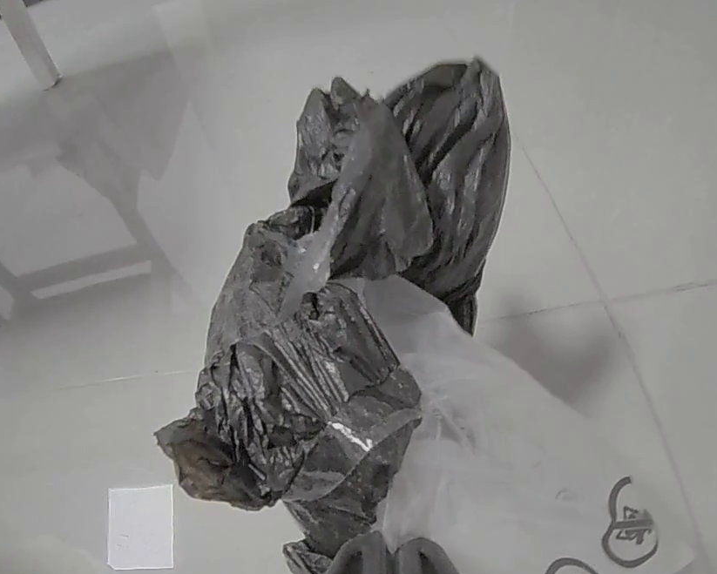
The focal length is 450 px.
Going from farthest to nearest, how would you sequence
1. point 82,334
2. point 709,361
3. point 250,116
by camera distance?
point 250,116 > point 82,334 > point 709,361

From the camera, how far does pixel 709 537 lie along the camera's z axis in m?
0.180

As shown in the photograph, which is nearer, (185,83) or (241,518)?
(241,518)

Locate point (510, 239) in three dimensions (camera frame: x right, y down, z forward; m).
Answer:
(0.107, -0.034, 0.308)

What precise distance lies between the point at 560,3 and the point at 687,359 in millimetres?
571

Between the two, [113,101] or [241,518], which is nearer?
[241,518]

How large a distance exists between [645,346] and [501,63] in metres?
0.351

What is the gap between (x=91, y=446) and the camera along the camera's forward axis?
246 millimetres

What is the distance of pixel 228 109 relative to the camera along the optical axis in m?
0.439

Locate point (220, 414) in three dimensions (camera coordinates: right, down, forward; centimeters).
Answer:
(-3.0, 2.7, 9.5)

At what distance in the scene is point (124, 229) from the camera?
13.80 inches

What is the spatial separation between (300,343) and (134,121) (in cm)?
46.4

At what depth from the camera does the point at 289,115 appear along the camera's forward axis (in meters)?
0.421

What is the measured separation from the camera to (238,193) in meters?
0.359

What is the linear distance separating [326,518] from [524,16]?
64.5 centimetres

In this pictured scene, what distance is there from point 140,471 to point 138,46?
1.953ft

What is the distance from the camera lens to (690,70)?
0.448 metres

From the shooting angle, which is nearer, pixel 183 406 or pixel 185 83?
pixel 183 406

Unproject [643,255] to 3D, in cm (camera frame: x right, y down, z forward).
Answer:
(20.5, -2.5, 29.0)

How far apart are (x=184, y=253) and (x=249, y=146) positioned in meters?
0.125

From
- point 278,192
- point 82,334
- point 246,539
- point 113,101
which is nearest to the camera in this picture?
point 246,539

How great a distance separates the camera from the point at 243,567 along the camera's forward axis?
0.663 ft

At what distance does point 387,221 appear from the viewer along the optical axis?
111mm
